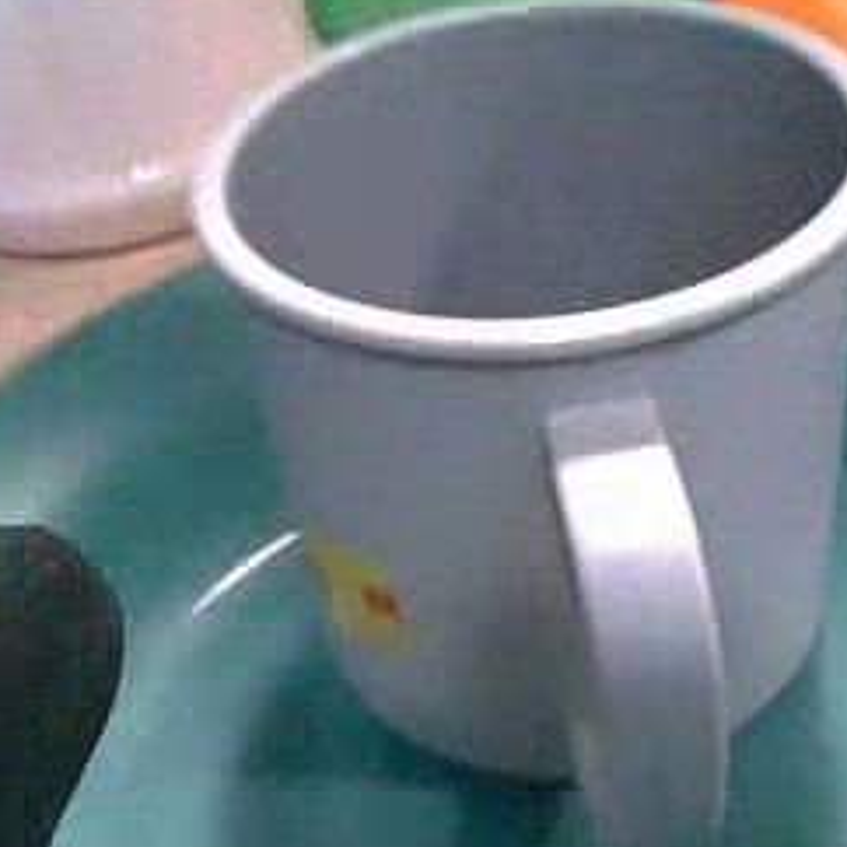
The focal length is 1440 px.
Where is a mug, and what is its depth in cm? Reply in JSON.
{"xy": [537, 239], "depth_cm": 20.5}
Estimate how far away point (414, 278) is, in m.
0.204
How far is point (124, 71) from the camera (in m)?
0.295
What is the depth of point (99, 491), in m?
0.225
